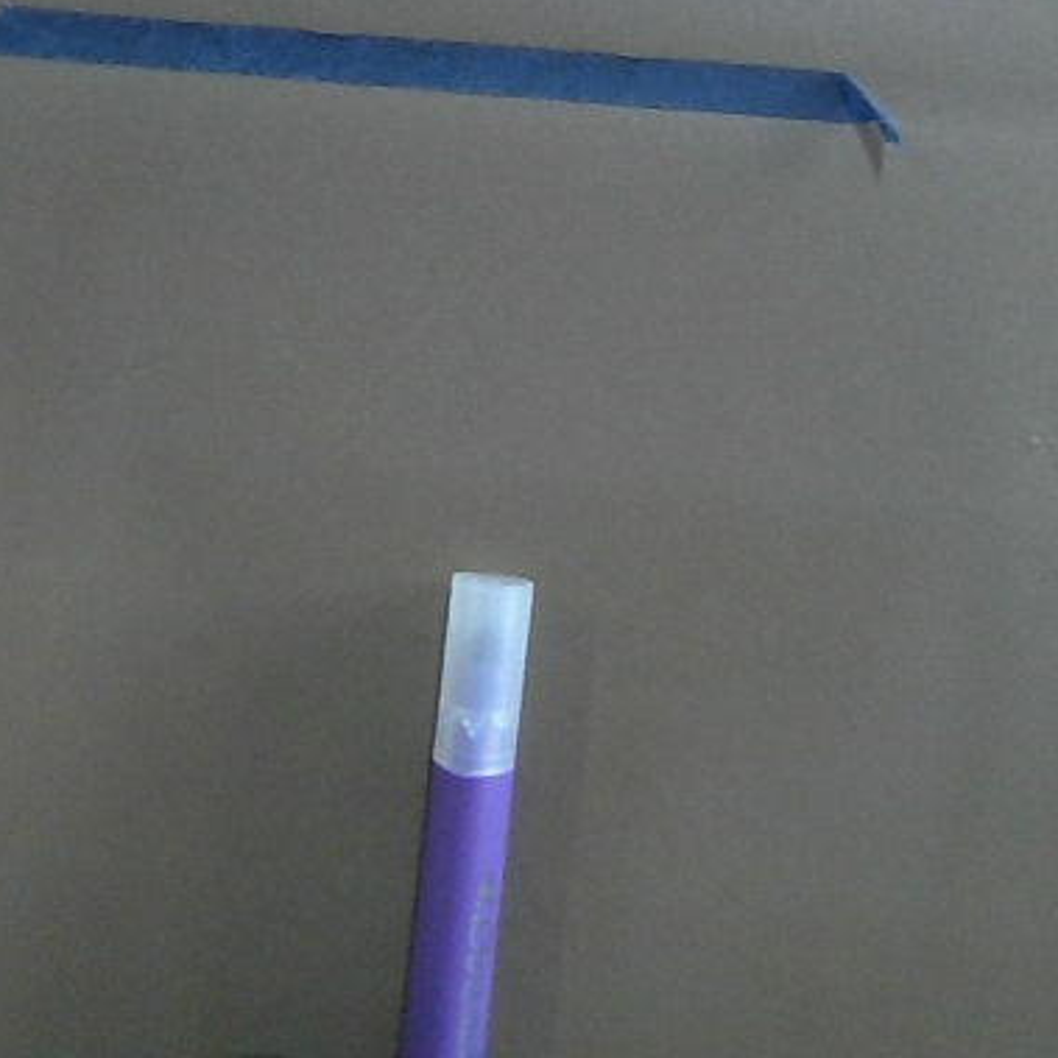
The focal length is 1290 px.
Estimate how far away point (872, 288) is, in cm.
25.5
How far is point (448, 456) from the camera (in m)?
0.255
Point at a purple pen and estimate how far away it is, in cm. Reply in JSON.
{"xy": [489, 604], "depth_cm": 24.4}
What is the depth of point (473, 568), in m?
0.255
